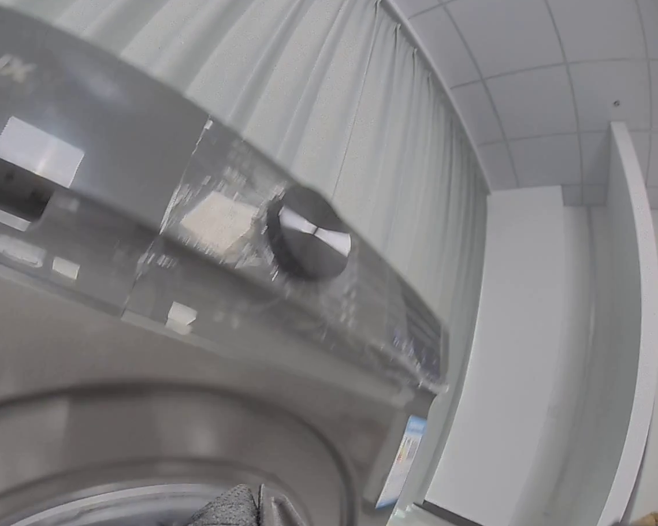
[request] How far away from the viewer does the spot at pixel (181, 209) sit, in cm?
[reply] It's roughly 12.9 cm from the lens.
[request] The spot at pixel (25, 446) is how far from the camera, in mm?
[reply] Around 71 mm.
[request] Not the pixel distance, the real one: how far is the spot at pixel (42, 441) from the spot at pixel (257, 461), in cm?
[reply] About 13.8 cm apart.
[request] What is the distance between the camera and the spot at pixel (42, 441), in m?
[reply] Around 0.078 m.
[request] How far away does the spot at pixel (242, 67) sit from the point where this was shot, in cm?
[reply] That's 82.7 cm.
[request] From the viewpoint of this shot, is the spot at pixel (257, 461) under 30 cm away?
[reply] yep
